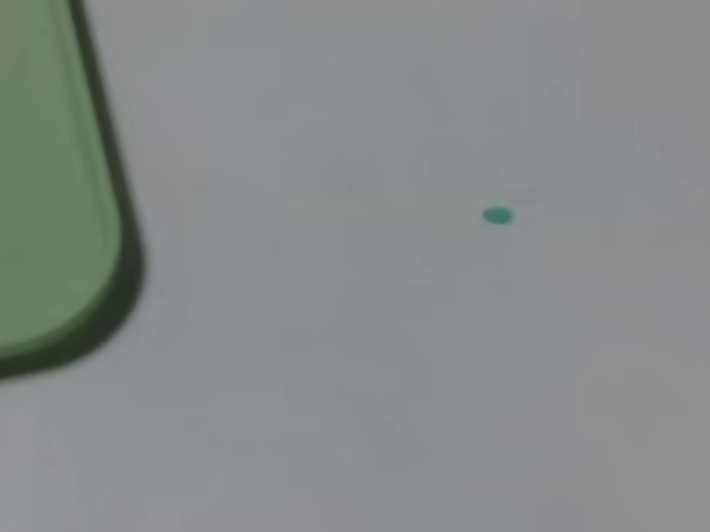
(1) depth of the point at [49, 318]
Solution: Approximately 37.1 cm.
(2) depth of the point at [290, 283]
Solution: Approximately 38.9 cm.
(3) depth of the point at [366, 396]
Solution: Approximately 37.5 cm.
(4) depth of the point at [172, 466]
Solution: Approximately 35.9 cm.
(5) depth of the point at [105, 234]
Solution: Approximately 38.6 cm.
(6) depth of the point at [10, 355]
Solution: Approximately 36.5 cm.
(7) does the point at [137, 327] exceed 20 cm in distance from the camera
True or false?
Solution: true
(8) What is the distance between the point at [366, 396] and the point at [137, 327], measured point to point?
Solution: Around 6.5 cm.
